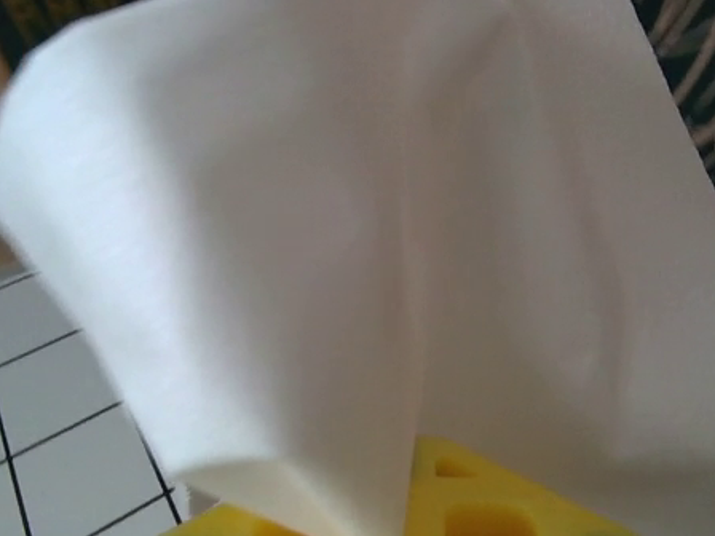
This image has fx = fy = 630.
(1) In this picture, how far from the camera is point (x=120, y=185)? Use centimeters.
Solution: It's about 6.2 centimeters away.
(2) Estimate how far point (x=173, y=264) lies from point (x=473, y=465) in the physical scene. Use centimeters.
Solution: approx 4.5 centimeters
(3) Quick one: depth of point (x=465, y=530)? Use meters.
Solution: I'd estimate 0.071 meters.
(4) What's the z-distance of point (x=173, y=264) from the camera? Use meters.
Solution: The camera is 0.061 meters from point (x=173, y=264).
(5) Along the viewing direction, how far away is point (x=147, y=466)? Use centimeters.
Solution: Its depth is about 52.5 centimeters.
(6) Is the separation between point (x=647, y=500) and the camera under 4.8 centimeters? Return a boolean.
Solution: false
